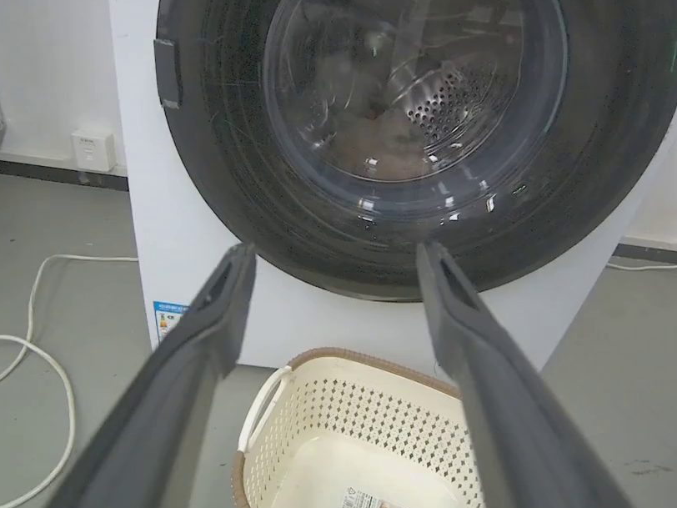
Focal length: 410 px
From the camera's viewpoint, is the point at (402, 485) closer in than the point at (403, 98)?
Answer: no
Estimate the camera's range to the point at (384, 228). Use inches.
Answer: ~19.3 inches
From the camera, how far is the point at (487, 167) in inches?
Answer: ~19.0 inches
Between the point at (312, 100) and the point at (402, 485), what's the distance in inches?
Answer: ~20.4 inches
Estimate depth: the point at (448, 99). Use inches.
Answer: ~18.0 inches
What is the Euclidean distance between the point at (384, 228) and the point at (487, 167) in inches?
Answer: ~5.6 inches
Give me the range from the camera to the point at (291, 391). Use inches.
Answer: ~21.4 inches
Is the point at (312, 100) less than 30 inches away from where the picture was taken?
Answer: yes
